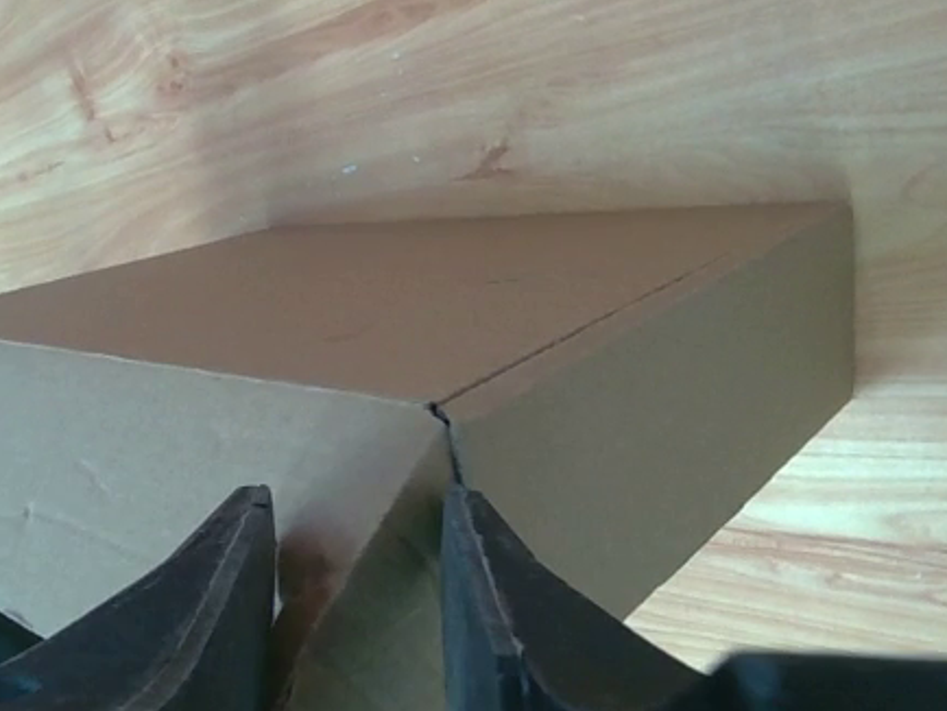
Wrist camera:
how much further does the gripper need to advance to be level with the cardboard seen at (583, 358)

around 1.2 in

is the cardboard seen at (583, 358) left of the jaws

no

